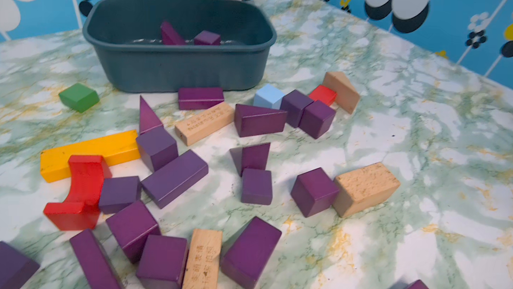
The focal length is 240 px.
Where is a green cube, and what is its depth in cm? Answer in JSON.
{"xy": [78, 97], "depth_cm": 29.0}
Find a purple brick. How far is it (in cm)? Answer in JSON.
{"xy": [2, 271], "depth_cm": 16.9}
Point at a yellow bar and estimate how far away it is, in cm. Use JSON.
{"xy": [118, 149], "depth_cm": 24.6}
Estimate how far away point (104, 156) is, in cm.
24.0
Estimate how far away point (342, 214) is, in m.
0.233
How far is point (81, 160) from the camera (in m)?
0.217
